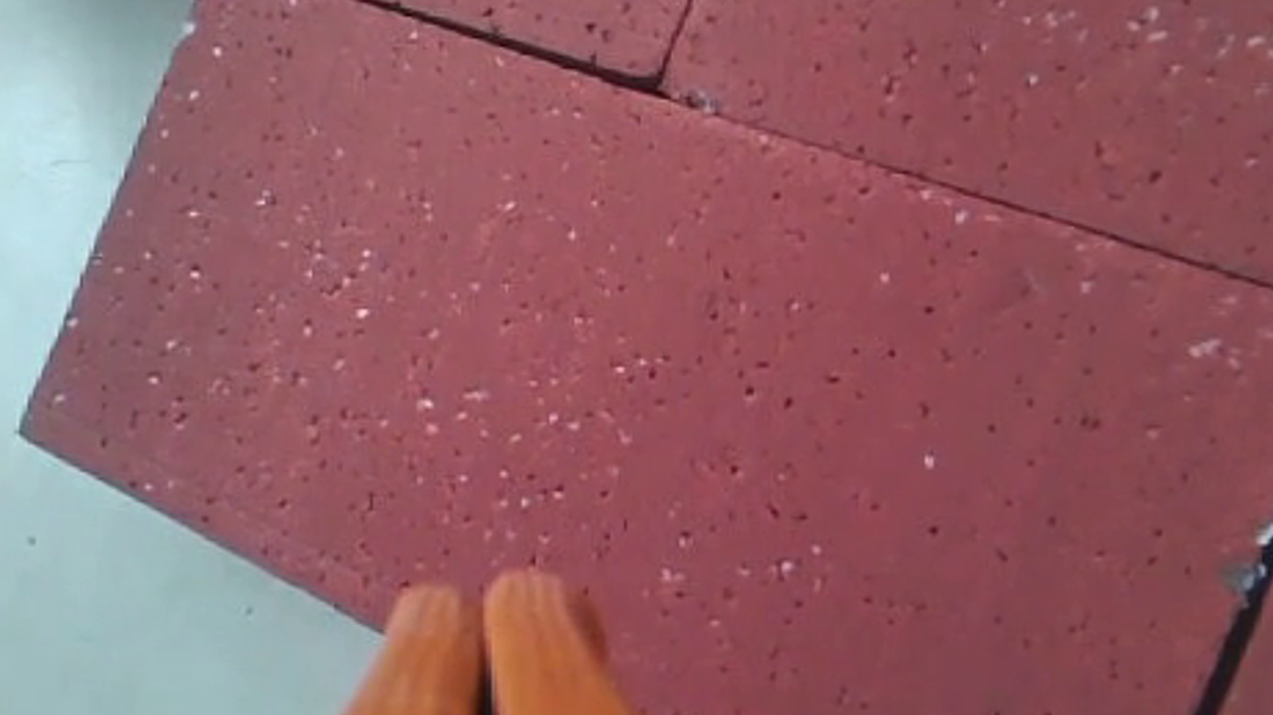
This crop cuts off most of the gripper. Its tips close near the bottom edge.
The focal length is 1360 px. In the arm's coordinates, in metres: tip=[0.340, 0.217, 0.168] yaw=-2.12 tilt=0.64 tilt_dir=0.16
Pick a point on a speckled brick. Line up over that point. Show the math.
Speckled brick: at (907, 470)
Going straight down, the gripper lands at: (815, 587)
Error right in the image ≈ 0.017 m
Error up in the image ≈ 0.021 m
Image right, in the arm's axes = (cos(yaw), sin(yaw)) = (cos(-2.12), sin(-2.12)) = (-0.522, -0.853)
Image up, in the arm's axes = (-sin(yaw), cos(yaw)) = (0.853, -0.522)
Move = error right × image right + error up × image up = 0.017 × (-0.522, -0.853) + 0.021 × (0.853, -0.522) = (0.009, -0.025) m
Target = tip + move = (0.340, 0.217) + (0.009, -0.025) = (0.349, 0.192) m
Distance to move = √(0.009² + (-0.025)²) = 0.027 m
Lined up before moving (within 0.02 m)? 0.027 ≥ 0.02, so no
